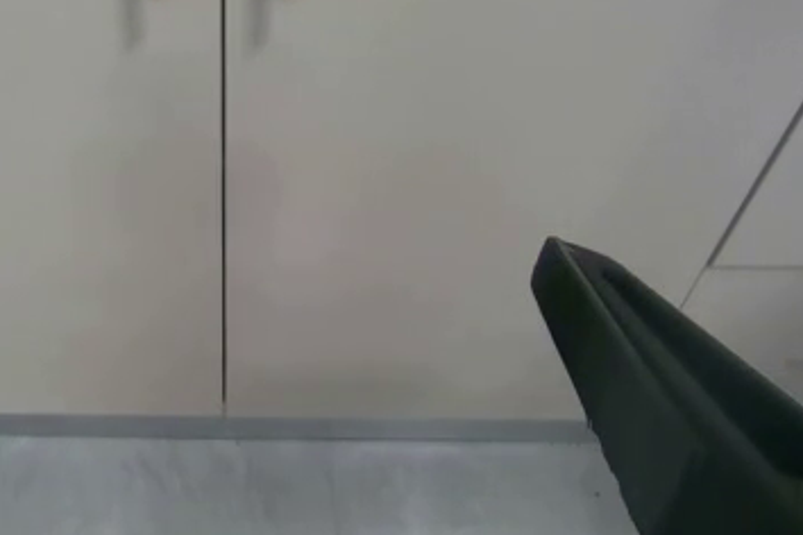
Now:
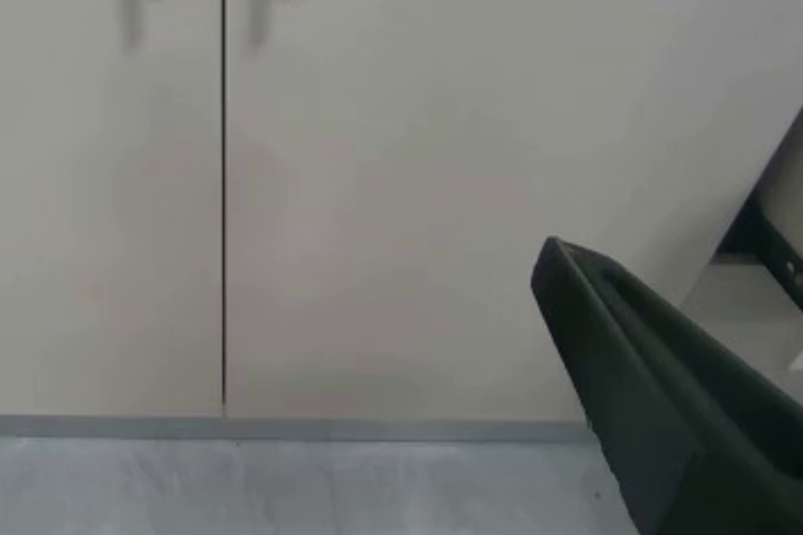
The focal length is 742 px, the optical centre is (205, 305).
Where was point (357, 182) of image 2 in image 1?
[357, 182]
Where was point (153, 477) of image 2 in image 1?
[153, 476]
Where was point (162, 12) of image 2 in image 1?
[161, 12]
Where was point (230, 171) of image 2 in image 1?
[230, 171]
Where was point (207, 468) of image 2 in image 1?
[207, 467]
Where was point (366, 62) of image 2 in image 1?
[366, 63]
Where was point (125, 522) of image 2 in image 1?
[126, 521]
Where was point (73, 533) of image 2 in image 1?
[73, 532]
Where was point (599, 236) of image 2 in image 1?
[599, 237]
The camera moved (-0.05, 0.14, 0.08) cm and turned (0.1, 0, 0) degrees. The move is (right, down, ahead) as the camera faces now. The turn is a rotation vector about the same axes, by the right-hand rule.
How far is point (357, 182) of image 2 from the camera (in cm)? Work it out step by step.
Same point in image 1: (357, 182)
Lens distortion: small
With the camera's turn undone = (357, 182) rotated by (-0.1, 0, 0) degrees = (357, 183)
Disparity in y = 183 − 182 = 1 px, too small to triangulate
Depth ≈ 57.1 cm
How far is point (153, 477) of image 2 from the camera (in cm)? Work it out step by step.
Same point in image 1: (153, 476)
Lens distortion: small
With the camera's turn undone = (153, 476) rotated by (-0.1, 0, 0) degrees = (153, 477)
Disparity in x = 153 − 153 = 0 px, too small to triangulate
Depth ≈ 84.9 cm
